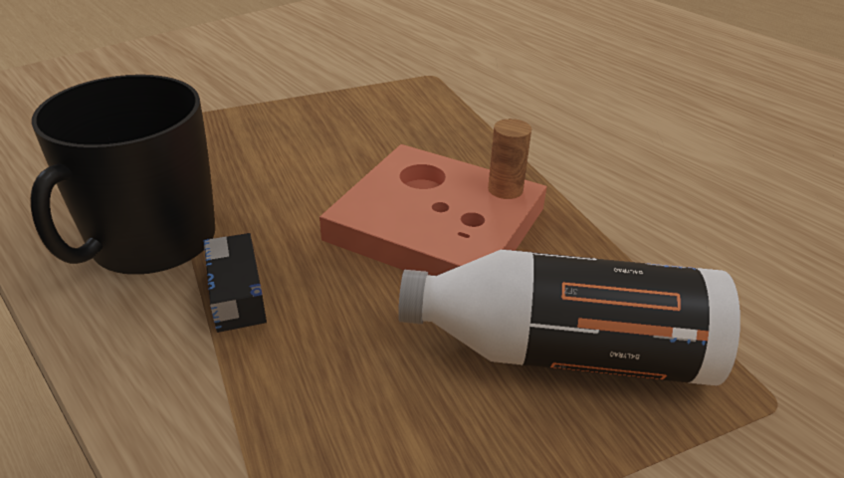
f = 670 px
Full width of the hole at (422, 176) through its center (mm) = 35
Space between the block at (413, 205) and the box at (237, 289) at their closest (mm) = 48
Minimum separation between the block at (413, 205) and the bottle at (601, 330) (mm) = 10
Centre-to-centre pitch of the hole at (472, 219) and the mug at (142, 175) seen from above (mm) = 223
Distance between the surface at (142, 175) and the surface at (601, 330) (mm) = 273
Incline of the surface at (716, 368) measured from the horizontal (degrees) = 90
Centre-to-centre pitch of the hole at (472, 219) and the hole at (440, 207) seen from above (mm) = 26
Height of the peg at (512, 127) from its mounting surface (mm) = 51
